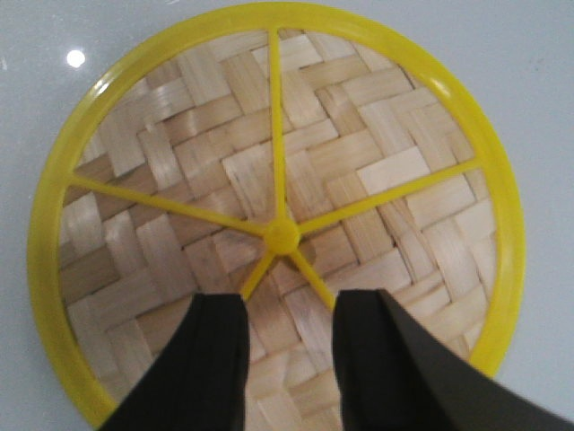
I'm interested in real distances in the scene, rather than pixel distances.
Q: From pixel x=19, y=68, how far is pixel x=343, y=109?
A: 16.0 cm
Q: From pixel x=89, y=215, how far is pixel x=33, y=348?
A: 7.1 cm
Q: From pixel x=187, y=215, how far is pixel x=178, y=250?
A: 1.5 cm
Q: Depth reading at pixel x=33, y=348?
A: 20.4 cm
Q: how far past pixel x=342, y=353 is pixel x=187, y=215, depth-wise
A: 8.2 cm
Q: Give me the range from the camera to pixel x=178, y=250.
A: 17.9 cm
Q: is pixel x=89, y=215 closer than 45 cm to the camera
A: yes
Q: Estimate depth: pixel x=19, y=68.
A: 21.9 cm
